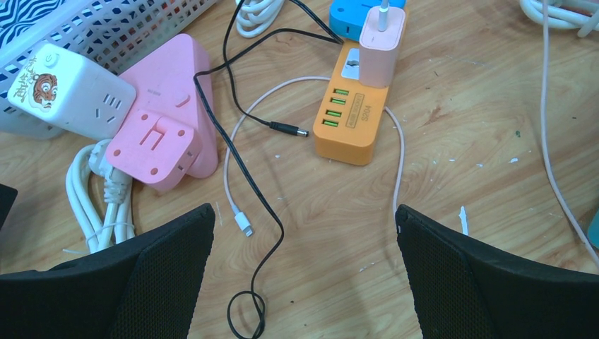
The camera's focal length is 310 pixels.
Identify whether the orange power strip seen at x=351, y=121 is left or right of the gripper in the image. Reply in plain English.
That's right.
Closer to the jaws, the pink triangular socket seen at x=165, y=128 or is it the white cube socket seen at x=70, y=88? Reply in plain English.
Closer one's the pink triangular socket.
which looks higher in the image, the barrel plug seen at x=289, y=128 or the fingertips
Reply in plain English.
The barrel plug seen at x=289, y=128 is higher in the image.
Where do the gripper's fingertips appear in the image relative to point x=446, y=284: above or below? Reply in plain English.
The gripper's fingertips appear above point x=446, y=284 in the image.
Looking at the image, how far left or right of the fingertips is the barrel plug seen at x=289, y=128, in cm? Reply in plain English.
It comes to 1.5 centimetres left.
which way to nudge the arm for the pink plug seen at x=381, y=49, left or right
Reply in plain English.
right
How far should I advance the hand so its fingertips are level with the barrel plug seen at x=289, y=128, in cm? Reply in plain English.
Looks like 12.5 centimetres.
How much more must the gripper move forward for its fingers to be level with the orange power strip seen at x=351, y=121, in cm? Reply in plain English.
I'd say 10.2 centimetres.
